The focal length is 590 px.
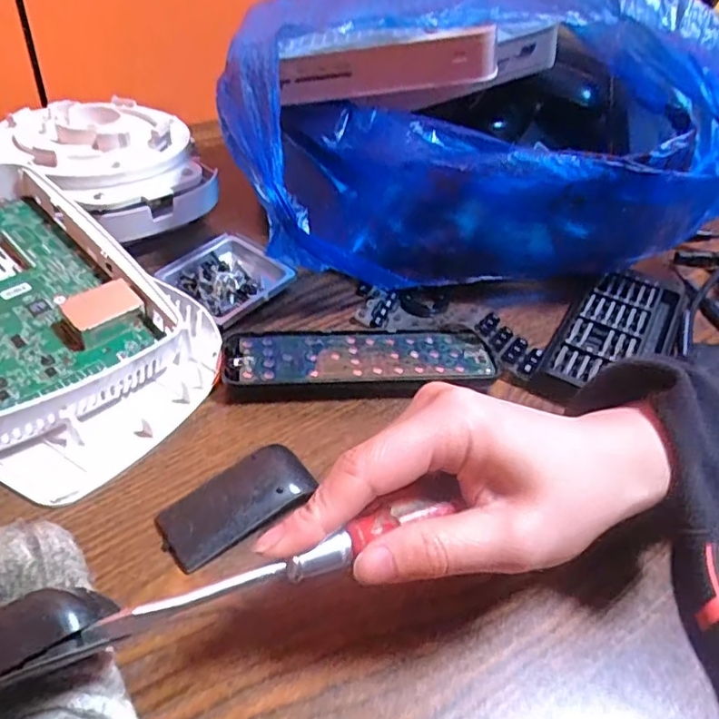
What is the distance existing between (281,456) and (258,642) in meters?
0.083

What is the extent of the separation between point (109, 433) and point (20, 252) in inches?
5.36

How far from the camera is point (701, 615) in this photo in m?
0.244

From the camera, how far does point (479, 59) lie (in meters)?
0.379

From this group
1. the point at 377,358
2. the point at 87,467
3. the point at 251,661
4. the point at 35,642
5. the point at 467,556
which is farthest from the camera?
the point at 377,358

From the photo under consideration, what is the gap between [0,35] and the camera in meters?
0.481

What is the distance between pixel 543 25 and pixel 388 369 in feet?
0.870

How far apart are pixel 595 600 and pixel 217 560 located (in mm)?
167

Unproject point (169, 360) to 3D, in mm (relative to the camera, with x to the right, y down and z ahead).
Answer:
(-107, 1, 334)

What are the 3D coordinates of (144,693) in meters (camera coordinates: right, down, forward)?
(-0.077, 0.120, 0.213)

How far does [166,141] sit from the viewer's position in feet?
1.408

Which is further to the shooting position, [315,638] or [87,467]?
[87,467]

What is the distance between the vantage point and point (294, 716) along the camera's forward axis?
212 mm

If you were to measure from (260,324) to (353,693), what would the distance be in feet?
0.728

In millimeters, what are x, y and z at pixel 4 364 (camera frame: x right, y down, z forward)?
(-177, 2, 295)

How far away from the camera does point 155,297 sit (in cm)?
32.0

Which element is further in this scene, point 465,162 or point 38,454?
point 465,162

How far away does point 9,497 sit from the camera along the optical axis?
0.264m

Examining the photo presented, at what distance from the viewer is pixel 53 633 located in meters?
0.156

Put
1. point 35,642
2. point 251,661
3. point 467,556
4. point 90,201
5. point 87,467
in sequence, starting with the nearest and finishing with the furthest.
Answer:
point 35,642, point 467,556, point 251,661, point 87,467, point 90,201

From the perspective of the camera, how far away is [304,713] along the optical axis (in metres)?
0.213

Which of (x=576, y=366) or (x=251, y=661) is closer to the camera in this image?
(x=251, y=661)
